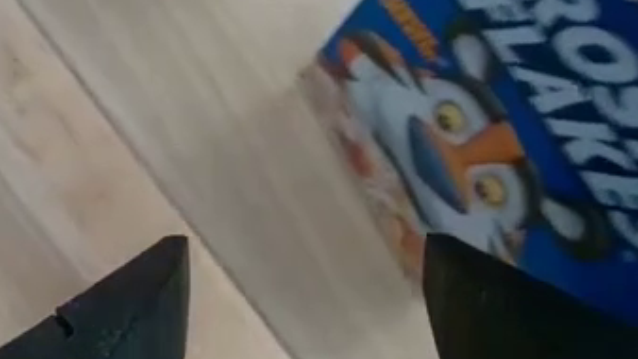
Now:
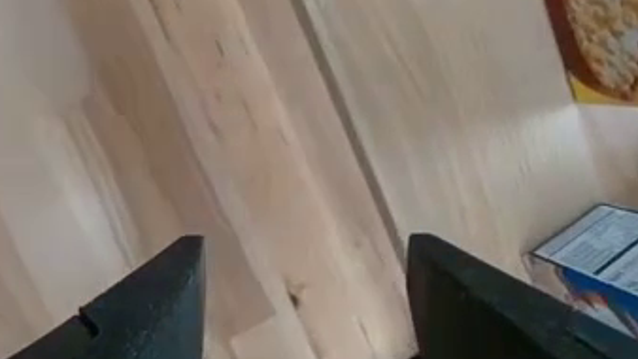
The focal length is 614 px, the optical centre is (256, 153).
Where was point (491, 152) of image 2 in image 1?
out of view
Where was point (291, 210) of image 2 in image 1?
[144, 229]
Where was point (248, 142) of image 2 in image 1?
[70, 157]
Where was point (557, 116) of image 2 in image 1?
out of view
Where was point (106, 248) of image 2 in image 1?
out of view
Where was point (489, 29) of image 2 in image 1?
out of view
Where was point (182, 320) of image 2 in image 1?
on the gripper
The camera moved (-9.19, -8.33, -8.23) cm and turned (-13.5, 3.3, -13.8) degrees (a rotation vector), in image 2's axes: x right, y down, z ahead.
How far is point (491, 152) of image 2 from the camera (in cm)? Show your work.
In image 1: out of view, so can't triangulate
Depth ≈ 23.7 cm
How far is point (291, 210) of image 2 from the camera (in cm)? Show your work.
In image 1: (144, 229)
Lens distortion: small
With the camera's turn undone = (144, 229) rotated by (13.5, -3.3, 13.8) degrees = (109, 51)
Parallax in x = 109 − 291 = -182 px
Pixels from centre = 109 − 256 = -147 px
Depth = (focal length × move right − pixels from centre × move ahead) / parallax = (614 × (-9.19) − (-147) × (-8.23)) / (-182) = (-5642.66 − 1209.81) / (-182) = -6852.47 / (-182) = 37.7 cm
